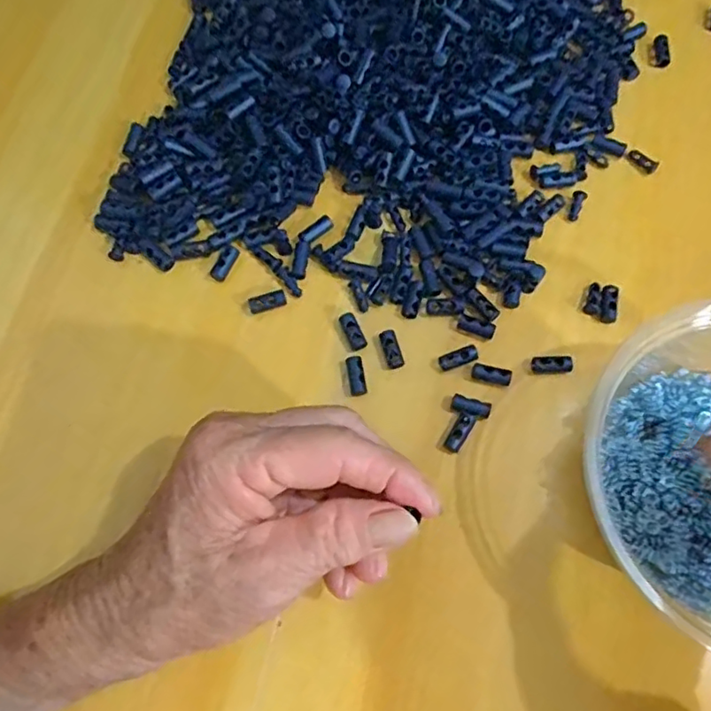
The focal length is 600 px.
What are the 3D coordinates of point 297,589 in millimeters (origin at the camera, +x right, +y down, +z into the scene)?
(-19, 78, 201)

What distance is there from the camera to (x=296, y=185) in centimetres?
31.6

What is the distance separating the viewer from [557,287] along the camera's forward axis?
0.30 m

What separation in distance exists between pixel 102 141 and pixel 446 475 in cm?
25.8

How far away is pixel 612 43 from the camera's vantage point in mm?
351

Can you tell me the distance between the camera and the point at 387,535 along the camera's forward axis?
0.21 m

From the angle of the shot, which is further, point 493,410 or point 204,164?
point 204,164

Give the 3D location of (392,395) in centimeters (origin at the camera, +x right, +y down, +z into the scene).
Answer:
(1.8, 1.9, 28.6)

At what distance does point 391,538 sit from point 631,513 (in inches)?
4.29

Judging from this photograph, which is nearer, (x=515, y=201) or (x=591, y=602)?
(x=591, y=602)

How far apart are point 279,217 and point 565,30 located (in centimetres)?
20.2

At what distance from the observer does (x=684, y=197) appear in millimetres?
323

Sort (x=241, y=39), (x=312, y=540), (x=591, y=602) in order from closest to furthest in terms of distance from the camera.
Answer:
(x=312, y=540) → (x=591, y=602) → (x=241, y=39)

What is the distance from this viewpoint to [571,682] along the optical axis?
0.803 feet

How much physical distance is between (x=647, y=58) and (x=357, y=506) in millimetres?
314

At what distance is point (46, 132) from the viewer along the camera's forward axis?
1.134 ft

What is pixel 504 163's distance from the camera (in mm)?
321

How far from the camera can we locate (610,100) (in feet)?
1.11

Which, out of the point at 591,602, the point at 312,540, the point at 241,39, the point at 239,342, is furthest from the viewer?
the point at 241,39

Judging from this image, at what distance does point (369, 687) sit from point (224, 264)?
20.6 centimetres

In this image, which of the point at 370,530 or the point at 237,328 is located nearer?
the point at 370,530

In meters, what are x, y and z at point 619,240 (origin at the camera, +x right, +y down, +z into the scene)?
(0.139, -0.060, 0.314)

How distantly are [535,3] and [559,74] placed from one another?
0.05m
